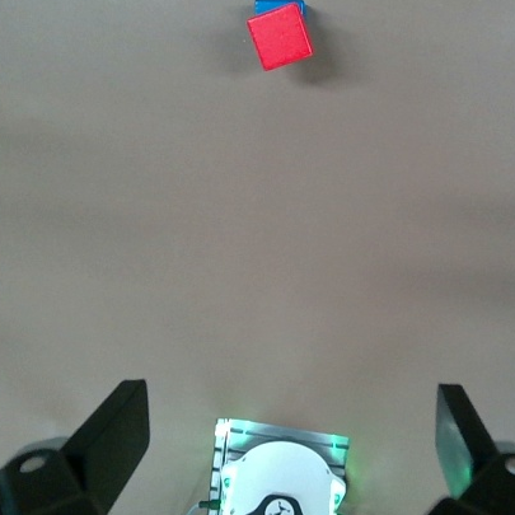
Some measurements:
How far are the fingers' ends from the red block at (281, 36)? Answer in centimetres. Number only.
37.4

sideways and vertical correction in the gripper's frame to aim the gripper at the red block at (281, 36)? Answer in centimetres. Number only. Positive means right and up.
(-3.1, 19.3)

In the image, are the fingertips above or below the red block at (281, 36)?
below

